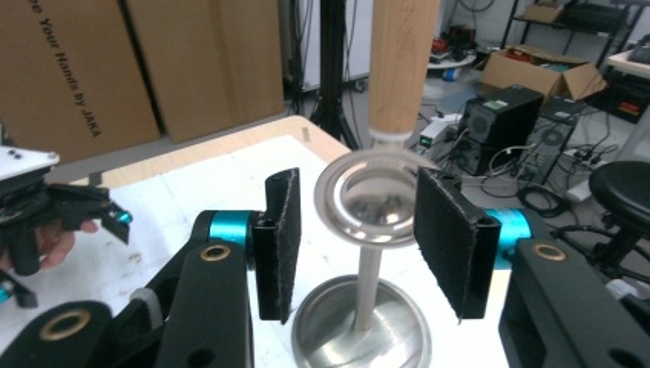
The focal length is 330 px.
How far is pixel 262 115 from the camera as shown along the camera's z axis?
84.86 inches

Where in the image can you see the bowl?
[376, 201]

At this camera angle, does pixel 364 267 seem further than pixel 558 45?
No

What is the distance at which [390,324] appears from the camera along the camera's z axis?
0.352 metres

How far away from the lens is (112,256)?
1.447ft

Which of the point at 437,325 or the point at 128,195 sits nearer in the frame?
the point at 437,325

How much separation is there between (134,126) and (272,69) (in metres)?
0.845

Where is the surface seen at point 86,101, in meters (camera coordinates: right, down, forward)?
(-1.155, -0.396, 1.605)

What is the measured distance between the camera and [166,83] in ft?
5.592

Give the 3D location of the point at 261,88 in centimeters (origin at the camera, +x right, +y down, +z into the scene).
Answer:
(-38.9, -58.7, 205.2)

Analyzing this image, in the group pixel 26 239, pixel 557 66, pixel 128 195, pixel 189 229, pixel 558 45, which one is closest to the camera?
pixel 26 239

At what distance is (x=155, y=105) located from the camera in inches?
75.06

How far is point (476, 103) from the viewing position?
1.513 meters

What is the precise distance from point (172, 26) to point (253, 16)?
43.8cm

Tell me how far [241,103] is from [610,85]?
241.3 cm

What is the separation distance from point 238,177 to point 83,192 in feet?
0.816

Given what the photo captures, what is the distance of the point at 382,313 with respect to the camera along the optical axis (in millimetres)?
362

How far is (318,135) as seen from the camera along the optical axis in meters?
0.723
